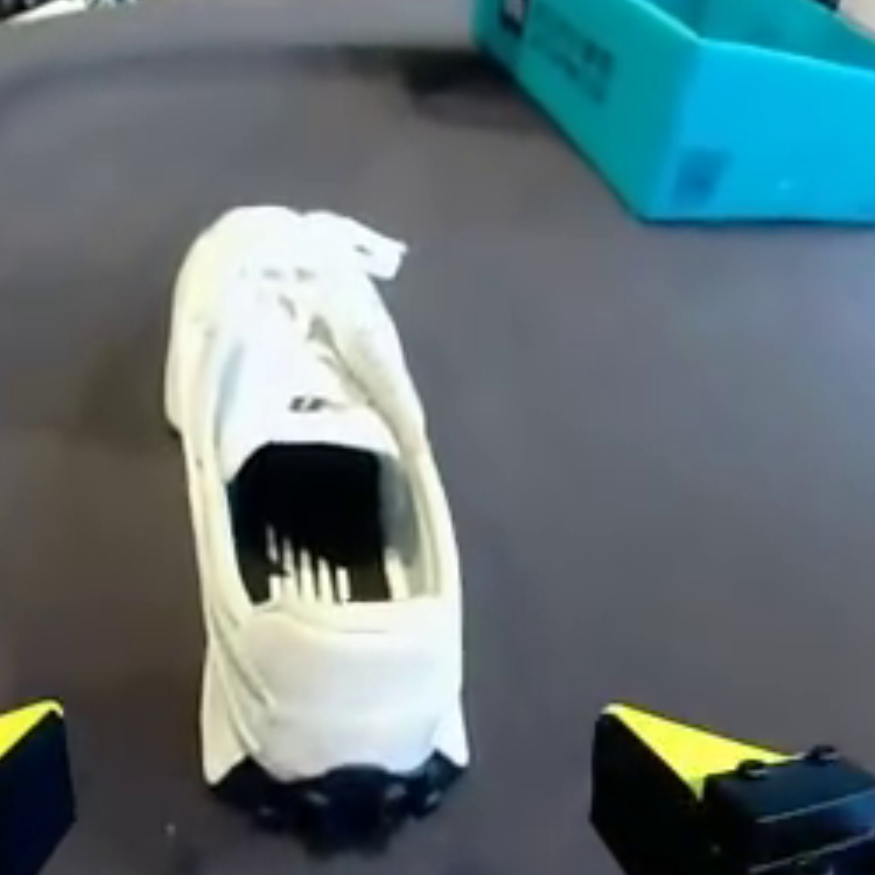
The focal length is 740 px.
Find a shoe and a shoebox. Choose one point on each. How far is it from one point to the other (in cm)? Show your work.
Shoe: pixel (292, 404), depth ≈ 22.7 cm
Shoebox: pixel (701, 82), depth ≈ 37.5 cm
Difference across the image ≈ 32.1 cm
Depth difference = 37.5 - 22.7 = 14.8 cm
Total distance = sqrt(difference across the image^2 + depth difference^2) = sqrt(32.1^2 + 14.8^2) = 35.3 cm
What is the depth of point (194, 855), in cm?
22.5
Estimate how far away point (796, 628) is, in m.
0.278
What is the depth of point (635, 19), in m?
0.402
